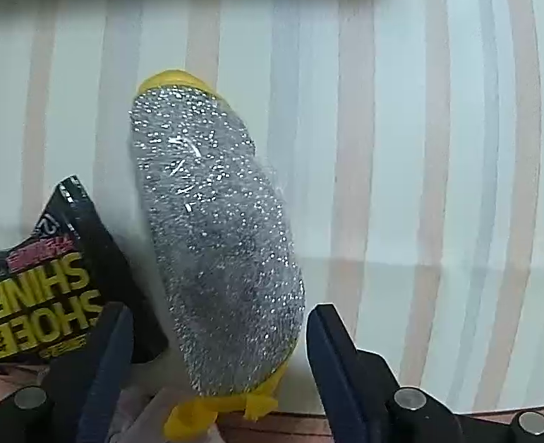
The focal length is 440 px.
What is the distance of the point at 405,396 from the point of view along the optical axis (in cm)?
8.0

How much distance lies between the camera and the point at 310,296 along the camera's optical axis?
16.2 centimetres

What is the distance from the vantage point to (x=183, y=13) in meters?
0.152

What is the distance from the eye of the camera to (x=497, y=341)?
6.41 inches

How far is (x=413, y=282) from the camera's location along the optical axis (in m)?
0.160

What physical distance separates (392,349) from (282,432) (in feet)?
0.181

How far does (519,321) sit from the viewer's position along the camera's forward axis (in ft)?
0.530

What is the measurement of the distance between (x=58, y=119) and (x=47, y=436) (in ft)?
0.434

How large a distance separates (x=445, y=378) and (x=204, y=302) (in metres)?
0.107

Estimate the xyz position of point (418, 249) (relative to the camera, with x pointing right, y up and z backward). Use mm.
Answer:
(55, -11, -159)

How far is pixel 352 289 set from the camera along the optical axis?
162 mm

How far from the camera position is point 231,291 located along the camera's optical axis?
0.435ft

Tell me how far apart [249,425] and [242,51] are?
0.477ft

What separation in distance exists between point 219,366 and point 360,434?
0.068 m

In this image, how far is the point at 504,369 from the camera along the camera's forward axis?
16.4cm

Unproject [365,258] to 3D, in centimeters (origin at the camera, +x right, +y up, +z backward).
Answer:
(3.5, -1.4, -16.0)

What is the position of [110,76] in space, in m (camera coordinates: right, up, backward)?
(-0.062, 0.057, -0.156)

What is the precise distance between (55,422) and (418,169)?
14.1 centimetres
